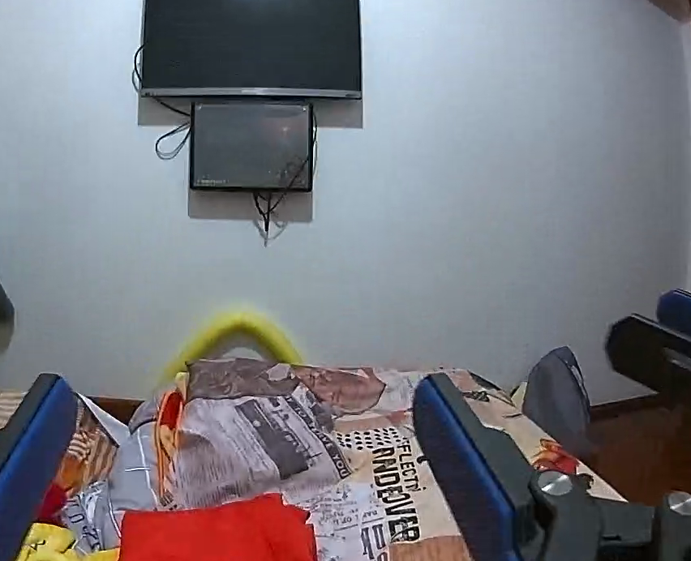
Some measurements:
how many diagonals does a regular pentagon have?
five diagonals
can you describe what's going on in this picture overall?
it's an indoor room with a pale wall, and a bed-like surface covered in printed fabric sits in front of it. a bright red cloth lies near the front, and dark and blue gripper parts poke in from the sides. two dark panels with loose cables hang on the wall above.
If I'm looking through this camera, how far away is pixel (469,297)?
Around 1.83m
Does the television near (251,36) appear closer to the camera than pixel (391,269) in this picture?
Yep
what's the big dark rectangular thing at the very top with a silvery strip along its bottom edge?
it's a flat-screen tv mounted on the wall.
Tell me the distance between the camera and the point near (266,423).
Around 0.82m
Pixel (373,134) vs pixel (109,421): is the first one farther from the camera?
Yep
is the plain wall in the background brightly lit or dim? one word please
dim
